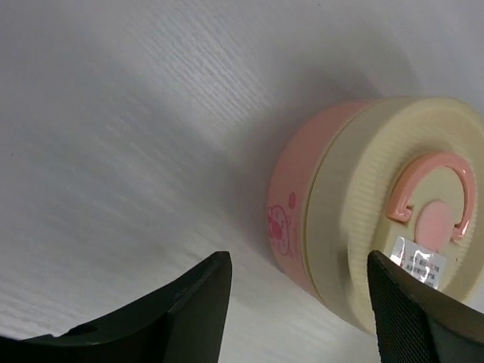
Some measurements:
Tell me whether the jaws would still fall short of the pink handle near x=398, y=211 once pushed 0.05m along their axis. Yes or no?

no

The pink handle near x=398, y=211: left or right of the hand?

right

